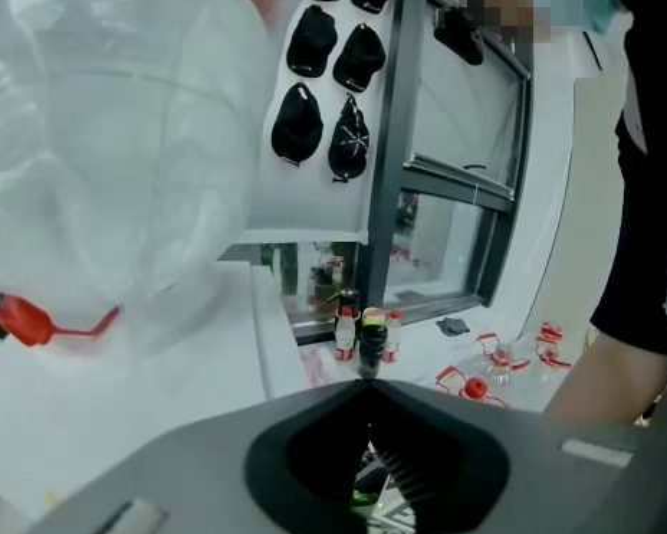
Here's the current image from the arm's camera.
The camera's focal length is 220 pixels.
Input: Please compute the straight-line distance between the spot at pixel x=511, y=380 and the spot at pixel x=452, y=344. (Unit: centimeters)
Output: 31.5 cm
Input: How far is it from the spot at pixel x=396, y=143 over to the spot at pixel x=490, y=301? (Unit: centimeters)
Output: 108.8 cm
Input: The spot at pixel x=322, y=112 is how far from the camera? (Unit: centimeters)
Output: 60.4 cm
Input: Give the depth of the spot at pixel x=490, y=301 relative to the camera. (Unit: centimeters)
Output: 110.2 cm
Input: Please tell me the depth of the spot at pixel x=396, y=143 as seen from the camera. (Unit: centimeters)
Output: 61.9 cm
Input: From the camera, how far is the spot at pixel x=344, y=389? (Unit: centimeters)
Output: 9.3 cm
Input: How much distance separates the camera from the spot at pixel x=452, y=344? (Unit: centimeters)
Output: 82.0 cm
Input: How far back from the lens is the spot at pixel x=235, y=180? (Unit: centimeters)
Output: 11.4 cm
